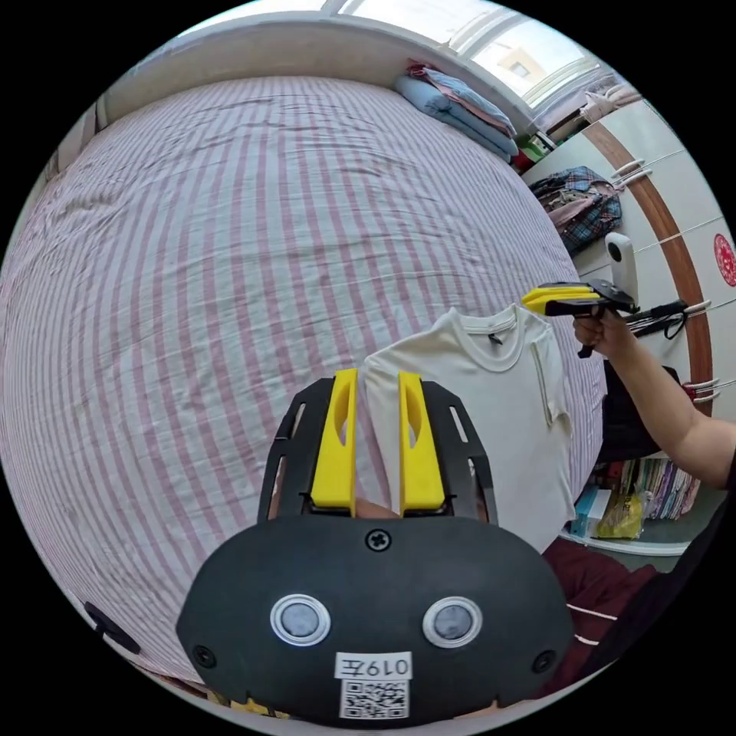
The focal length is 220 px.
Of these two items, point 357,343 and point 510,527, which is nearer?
point 357,343

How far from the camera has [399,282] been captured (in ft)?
1.203

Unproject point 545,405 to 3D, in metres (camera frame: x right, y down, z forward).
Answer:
(0.486, 0.092, 0.478)

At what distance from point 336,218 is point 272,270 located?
16.4cm

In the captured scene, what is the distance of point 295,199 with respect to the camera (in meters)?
0.311

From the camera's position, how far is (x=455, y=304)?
405 millimetres

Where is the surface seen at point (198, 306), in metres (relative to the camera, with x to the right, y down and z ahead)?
(-0.246, -0.095, 0.240)

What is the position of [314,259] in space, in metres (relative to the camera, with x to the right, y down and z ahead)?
(-0.091, -0.185, 0.318)

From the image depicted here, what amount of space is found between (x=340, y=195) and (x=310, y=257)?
0.175 meters

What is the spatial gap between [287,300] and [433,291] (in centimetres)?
26.7

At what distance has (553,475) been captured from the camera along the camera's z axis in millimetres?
479

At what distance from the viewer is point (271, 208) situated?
0.293m

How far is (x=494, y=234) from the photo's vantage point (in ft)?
1.684

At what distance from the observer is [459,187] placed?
0.497m

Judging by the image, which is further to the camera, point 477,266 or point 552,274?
point 552,274

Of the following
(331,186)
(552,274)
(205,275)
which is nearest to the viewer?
(205,275)

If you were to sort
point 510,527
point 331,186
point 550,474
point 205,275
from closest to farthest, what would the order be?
1. point 205,275
2. point 331,186
3. point 510,527
4. point 550,474

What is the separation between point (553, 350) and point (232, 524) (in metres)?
0.859

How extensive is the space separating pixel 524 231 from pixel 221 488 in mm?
1158

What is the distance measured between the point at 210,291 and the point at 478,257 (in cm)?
57.1

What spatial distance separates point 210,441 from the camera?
231 mm

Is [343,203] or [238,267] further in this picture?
[343,203]

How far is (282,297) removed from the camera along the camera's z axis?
29.3cm
